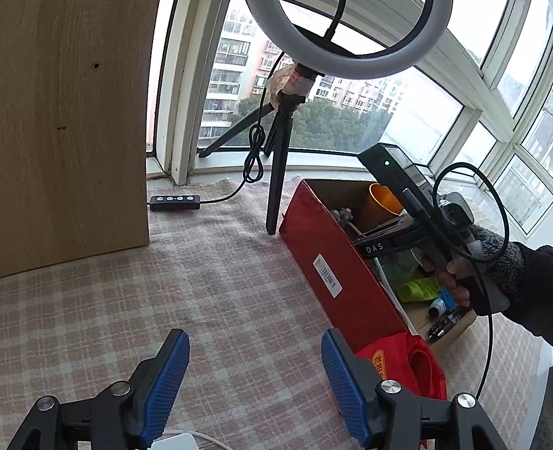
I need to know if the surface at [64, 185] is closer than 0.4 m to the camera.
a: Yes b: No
a: Yes
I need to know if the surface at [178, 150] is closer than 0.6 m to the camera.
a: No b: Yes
b: Yes
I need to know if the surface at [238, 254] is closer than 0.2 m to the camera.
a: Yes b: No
b: No
